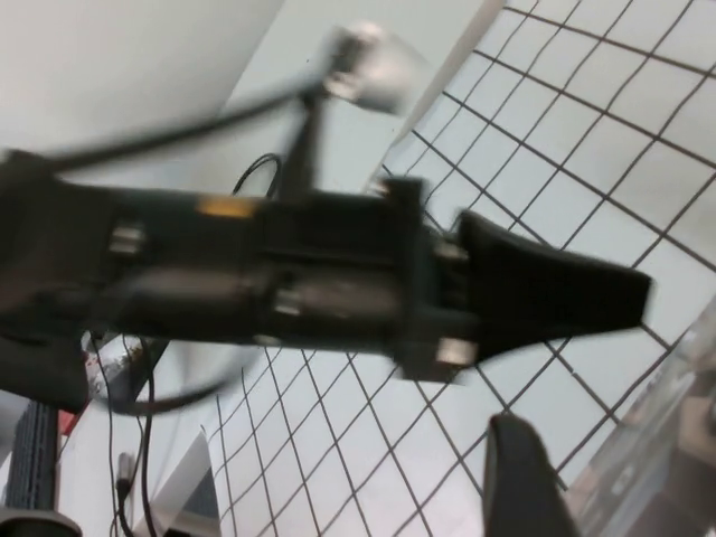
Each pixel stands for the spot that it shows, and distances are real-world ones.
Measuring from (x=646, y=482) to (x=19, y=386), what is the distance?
267 millimetres

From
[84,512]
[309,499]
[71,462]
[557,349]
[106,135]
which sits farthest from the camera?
[106,135]

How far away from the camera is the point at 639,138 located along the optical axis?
396 millimetres

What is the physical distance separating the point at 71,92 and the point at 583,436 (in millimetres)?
1061

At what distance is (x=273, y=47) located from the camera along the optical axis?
1069mm

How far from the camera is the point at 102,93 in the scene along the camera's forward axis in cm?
115.2

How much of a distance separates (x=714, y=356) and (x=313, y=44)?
29.81 inches

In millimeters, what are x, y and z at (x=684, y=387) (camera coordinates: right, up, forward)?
(142, -45, 296)

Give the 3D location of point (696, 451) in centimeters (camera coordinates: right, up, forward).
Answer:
(13.7, -6.8, 27.5)

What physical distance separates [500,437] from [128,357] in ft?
2.898

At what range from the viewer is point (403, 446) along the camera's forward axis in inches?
17.28

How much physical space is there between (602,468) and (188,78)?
105.9cm

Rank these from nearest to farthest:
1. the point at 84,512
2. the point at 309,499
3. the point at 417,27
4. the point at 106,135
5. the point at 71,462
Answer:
the point at 309,499
the point at 417,27
the point at 84,512
the point at 71,462
the point at 106,135

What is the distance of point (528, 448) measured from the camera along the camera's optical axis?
3.99 inches

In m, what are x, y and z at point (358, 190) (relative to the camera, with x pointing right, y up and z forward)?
(0.002, 0.087, 0.634)

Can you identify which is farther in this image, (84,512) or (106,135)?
(106,135)

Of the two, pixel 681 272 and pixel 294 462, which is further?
pixel 294 462

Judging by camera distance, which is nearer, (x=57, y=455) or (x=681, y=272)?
(x=681, y=272)

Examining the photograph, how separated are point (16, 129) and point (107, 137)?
0.468 feet

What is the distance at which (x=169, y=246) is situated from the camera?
0.696 ft

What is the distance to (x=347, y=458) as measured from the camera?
1.574 feet

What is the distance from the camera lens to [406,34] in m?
0.696

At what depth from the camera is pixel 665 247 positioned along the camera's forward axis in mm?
351
